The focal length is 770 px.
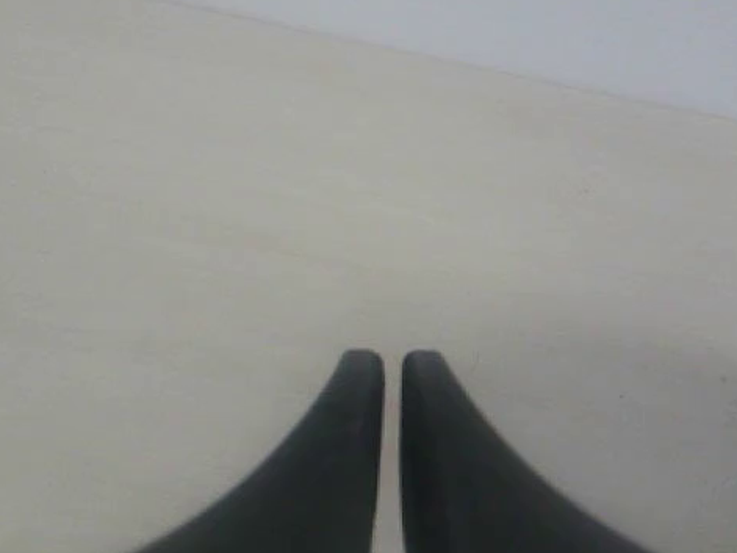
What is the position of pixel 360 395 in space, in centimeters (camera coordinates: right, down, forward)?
(-0.1, 1.5, 10.0)

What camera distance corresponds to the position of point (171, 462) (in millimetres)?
322

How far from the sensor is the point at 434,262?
1.466ft

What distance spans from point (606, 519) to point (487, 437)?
27.4cm

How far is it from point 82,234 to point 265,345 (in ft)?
0.403

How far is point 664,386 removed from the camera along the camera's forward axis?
0.400 m

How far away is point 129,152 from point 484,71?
1.073 ft

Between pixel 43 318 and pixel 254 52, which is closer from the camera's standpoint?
pixel 43 318

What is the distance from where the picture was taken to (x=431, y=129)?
569 millimetres

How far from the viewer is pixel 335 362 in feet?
1.231

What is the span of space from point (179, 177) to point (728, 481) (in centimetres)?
33.9

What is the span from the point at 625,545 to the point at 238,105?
20.32 inches

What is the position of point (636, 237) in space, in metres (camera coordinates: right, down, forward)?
(0.177, -0.026, 0.502)

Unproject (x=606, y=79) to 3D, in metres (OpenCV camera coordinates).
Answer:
(0.211, -0.174, 0.666)

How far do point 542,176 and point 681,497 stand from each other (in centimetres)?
25.8

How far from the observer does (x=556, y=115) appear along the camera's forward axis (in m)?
0.621

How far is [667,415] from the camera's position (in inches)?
15.15

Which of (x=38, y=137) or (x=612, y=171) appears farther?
(x=612, y=171)

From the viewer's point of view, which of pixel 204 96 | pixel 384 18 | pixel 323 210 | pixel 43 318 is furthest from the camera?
pixel 384 18

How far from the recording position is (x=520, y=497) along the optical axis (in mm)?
76

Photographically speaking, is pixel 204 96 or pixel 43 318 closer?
pixel 43 318

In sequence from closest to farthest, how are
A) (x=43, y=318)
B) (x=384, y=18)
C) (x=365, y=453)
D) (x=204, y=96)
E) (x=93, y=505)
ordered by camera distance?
1. (x=365, y=453)
2. (x=93, y=505)
3. (x=43, y=318)
4. (x=204, y=96)
5. (x=384, y=18)

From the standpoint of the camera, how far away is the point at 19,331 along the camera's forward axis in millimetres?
361
